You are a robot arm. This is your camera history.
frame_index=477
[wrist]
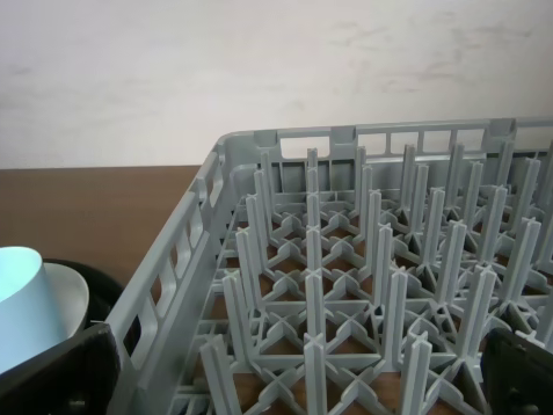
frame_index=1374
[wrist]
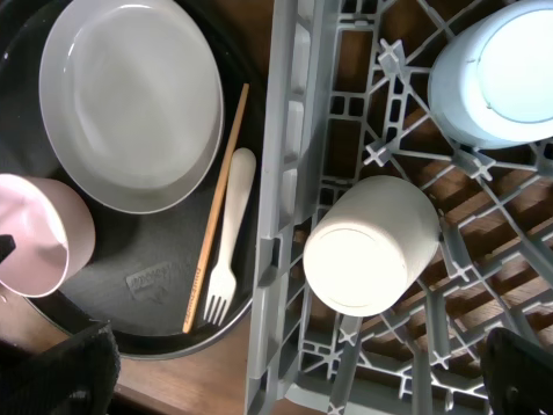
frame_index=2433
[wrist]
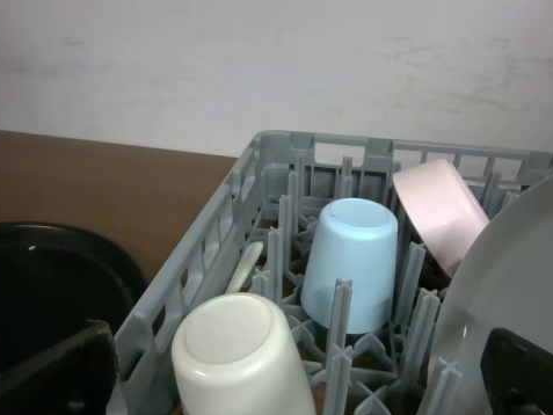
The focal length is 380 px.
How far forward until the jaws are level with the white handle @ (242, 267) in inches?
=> about 8.7 in
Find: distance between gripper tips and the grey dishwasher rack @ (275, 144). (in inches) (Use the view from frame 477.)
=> about 15.5 in
